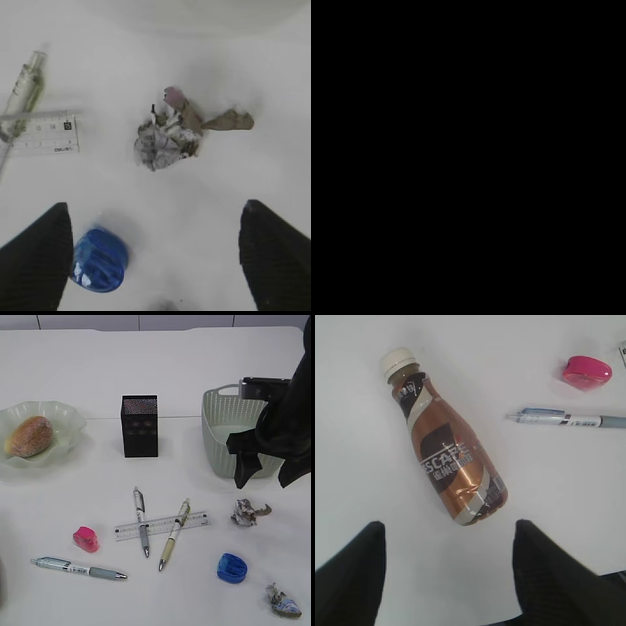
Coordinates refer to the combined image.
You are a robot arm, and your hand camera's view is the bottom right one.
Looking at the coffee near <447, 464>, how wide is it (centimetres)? The coffee near <447, 464>: about 5.2 centimetres.
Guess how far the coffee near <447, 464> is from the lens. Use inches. Somewhere near 10.5 inches.
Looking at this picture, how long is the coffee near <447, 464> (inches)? I make the coffee near <447, 464> about 6.4 inches.
